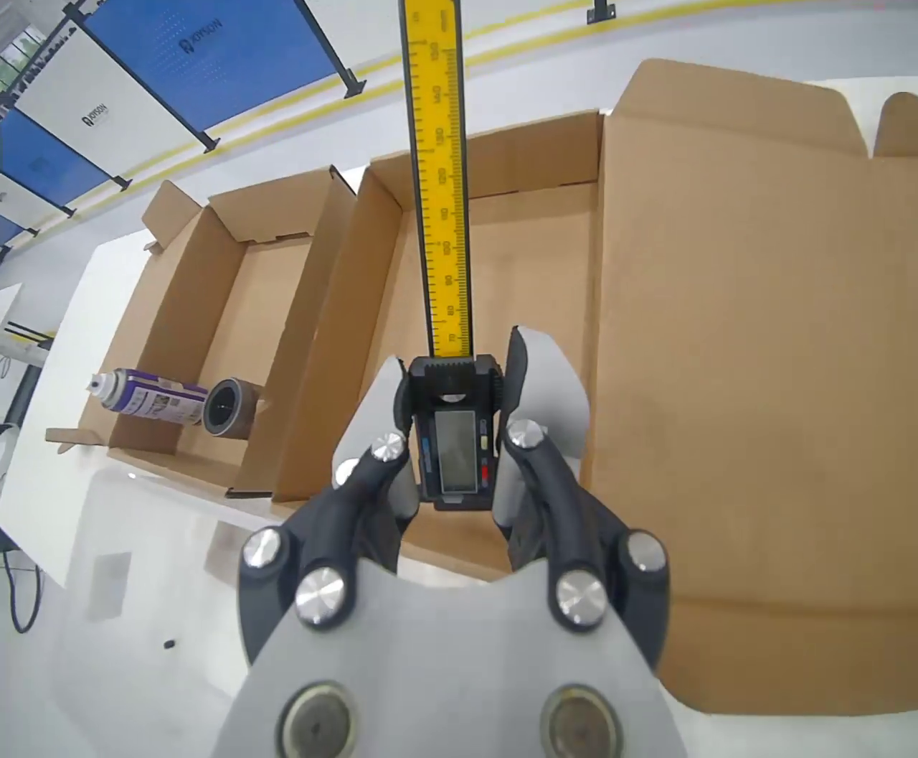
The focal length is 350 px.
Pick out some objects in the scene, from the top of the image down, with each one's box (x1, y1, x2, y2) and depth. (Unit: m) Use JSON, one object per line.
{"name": "blue partition panel", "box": [86, 0, 335, 130], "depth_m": 2.017}
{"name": "white partition panel", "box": [308, 0, 562, 67], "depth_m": 1.818}
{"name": "open cardboard box", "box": [339, 61, 918, 713], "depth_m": 0.197}
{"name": "open cardboard box", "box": [46, 167, 356, 500], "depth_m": 0.447}
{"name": "purple white spray can", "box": [87, 368, 208, 425], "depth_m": 0.320}
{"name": "gray tape roll", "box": [203, 378, 263, 439], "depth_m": 0.303}

